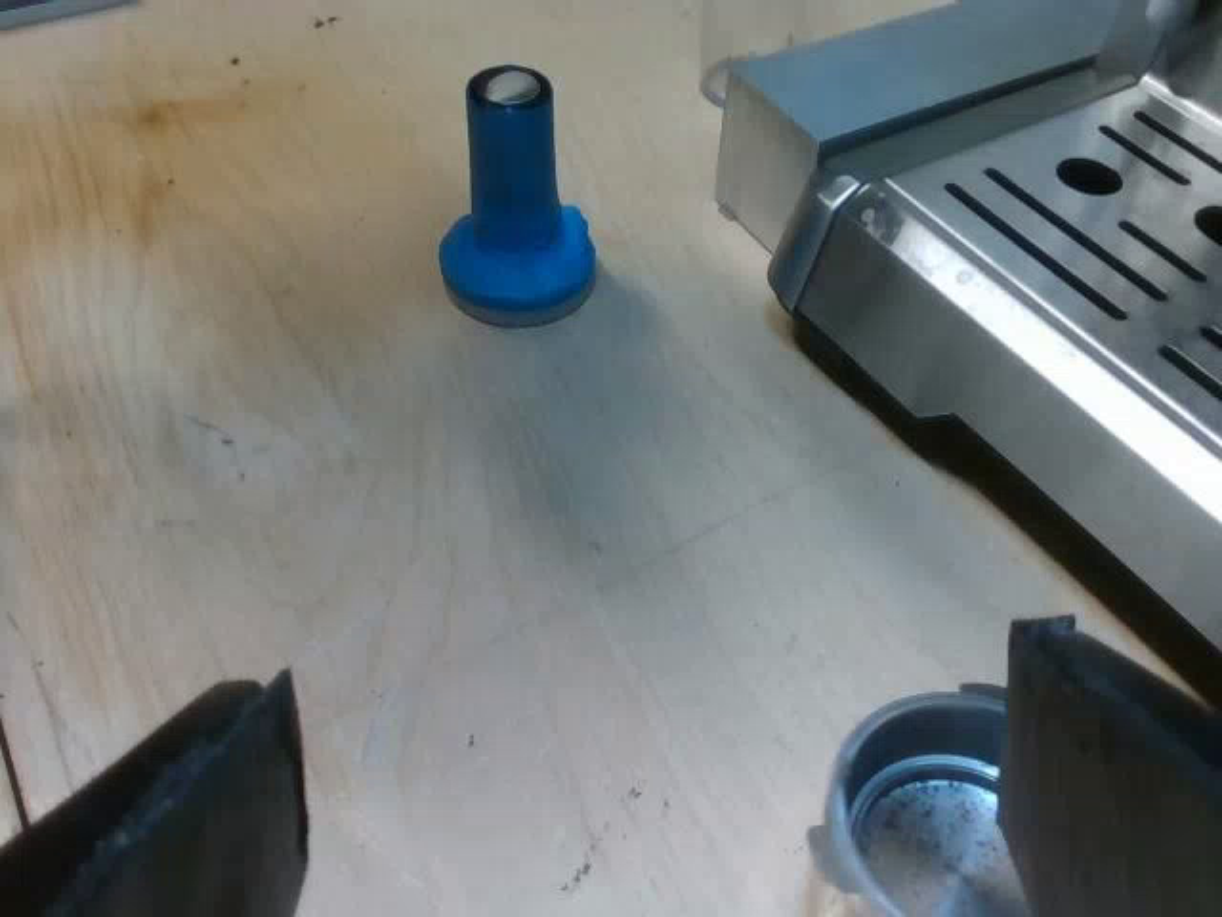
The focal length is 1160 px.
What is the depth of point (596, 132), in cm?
45.2
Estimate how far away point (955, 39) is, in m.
0.407
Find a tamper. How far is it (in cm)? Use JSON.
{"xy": [514, 191], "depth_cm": 35.2}
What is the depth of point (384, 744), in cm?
27.3
